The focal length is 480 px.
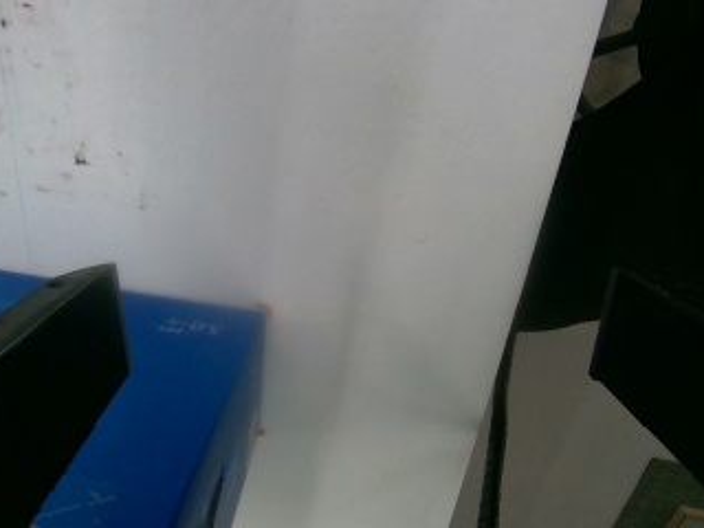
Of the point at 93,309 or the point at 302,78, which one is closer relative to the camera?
the point at 93,309

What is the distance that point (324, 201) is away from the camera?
0.864 feet

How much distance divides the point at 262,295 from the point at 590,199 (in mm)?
269

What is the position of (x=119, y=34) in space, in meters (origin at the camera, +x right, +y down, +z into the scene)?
(-0.118, -0.117, 0.233)

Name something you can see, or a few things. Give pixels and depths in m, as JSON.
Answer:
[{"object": "blue box", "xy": [163, 419], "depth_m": 0.195}]

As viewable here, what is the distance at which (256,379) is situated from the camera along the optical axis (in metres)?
0.28

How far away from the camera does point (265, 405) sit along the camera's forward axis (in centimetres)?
31.7

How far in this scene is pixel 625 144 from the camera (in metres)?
0.39

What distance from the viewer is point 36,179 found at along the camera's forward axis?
26.2cm

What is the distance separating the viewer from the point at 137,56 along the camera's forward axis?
9.32 inches

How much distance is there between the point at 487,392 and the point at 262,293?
152mm

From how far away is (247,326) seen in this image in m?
0.27

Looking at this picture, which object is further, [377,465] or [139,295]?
[377,465]

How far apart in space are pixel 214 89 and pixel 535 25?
15.8cm

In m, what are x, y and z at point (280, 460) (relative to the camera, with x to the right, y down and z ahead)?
(-0.051, 0.140, 0.335)

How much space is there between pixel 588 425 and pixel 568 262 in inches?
34.08

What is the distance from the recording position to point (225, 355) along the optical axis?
241mm

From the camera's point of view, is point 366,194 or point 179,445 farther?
point 366,194
